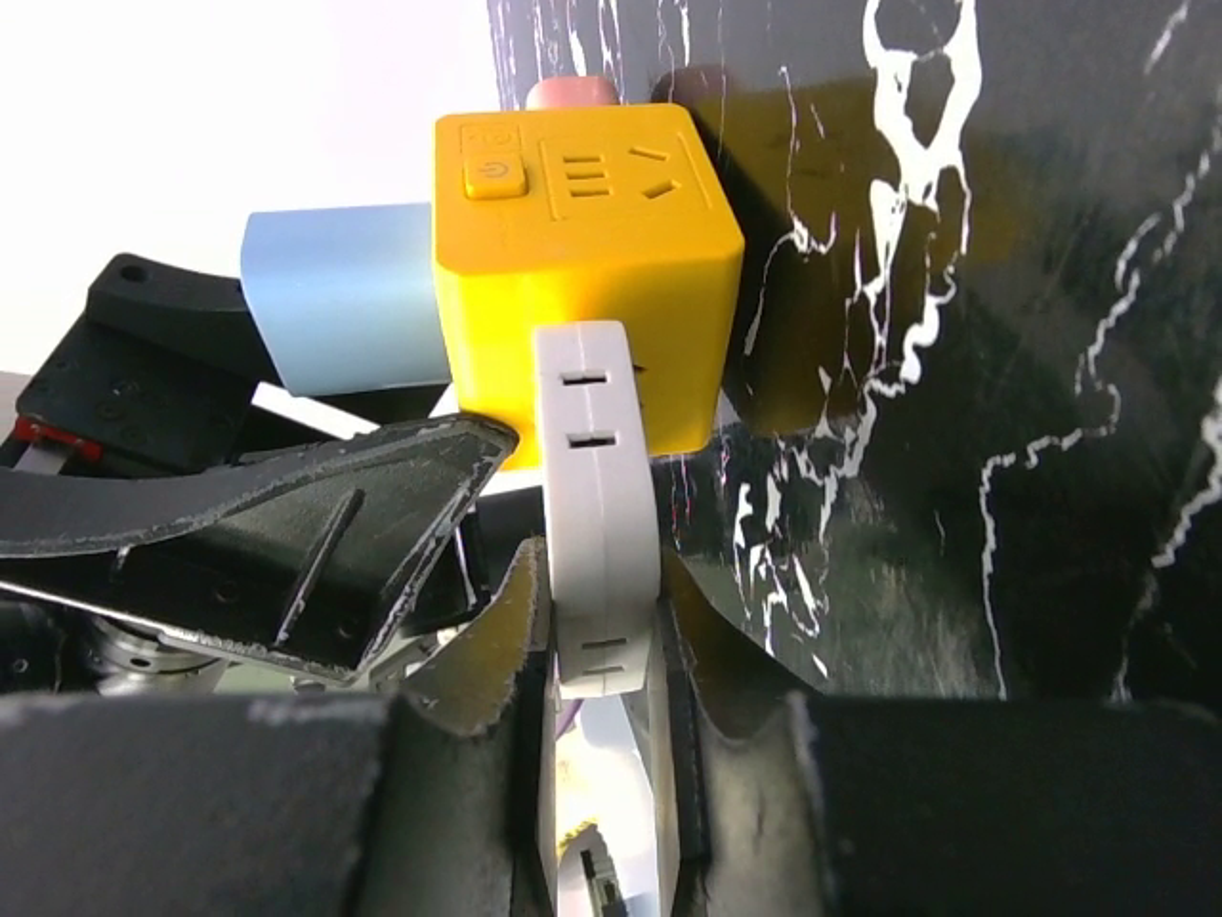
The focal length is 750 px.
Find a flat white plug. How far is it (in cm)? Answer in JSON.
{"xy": [602, 507], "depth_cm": 10.9}
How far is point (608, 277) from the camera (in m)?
0.14
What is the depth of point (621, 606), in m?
0.11
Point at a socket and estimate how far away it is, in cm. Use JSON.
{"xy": [583, 211], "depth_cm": 14.7}
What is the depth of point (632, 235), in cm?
14.4
